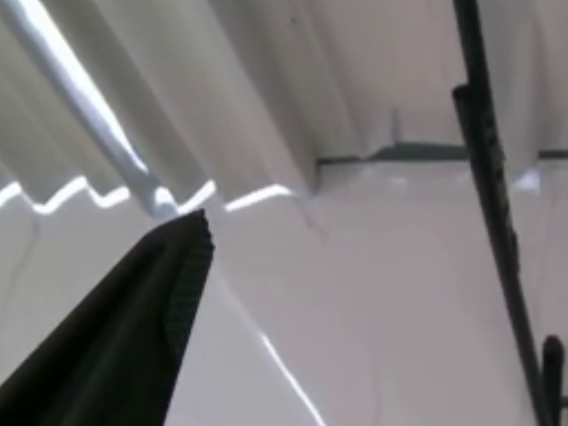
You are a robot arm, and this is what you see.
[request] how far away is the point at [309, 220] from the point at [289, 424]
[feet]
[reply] Roughly 1.7ft.
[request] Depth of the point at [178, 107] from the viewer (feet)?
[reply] I'd say 5.5ft.
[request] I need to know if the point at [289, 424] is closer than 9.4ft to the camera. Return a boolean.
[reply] true
